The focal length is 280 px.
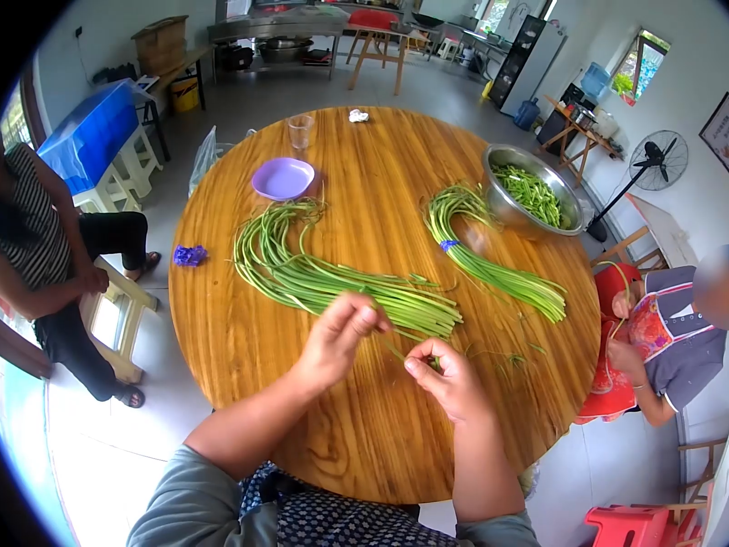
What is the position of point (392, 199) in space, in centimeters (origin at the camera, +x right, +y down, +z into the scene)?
(6.1, -16.8, 62.1)

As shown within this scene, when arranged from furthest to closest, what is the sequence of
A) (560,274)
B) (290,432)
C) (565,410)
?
(560,274), (565,410), (290,432)

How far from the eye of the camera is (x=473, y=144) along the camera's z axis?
0.870m

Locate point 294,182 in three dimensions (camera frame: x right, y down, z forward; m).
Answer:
(-0.160, -0.202, 0.596)

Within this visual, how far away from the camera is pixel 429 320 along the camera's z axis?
1.528ft

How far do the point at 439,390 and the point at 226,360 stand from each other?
1.047 ft

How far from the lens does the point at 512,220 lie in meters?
0.598

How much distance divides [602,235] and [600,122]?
1.521 meters

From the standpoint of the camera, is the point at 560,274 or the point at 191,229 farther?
the point at 560,274

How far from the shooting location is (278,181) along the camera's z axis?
596mm

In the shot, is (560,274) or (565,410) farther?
(560,274)

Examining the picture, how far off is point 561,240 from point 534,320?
33.7cm

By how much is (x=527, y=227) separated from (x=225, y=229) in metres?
0.666

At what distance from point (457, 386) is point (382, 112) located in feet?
2.968

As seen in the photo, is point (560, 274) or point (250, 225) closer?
point (250, 225)

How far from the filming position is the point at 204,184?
1.877ft

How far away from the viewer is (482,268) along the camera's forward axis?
52.8 centimetres

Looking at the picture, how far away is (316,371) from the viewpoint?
30.1 centimetres

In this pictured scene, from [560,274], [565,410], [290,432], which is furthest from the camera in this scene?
[560,274]

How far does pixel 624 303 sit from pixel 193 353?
948 mm

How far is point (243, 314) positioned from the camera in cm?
43.4

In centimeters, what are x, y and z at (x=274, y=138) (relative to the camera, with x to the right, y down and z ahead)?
(-26.2, -37.6, 69.6)

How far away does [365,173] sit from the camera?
0.659 m
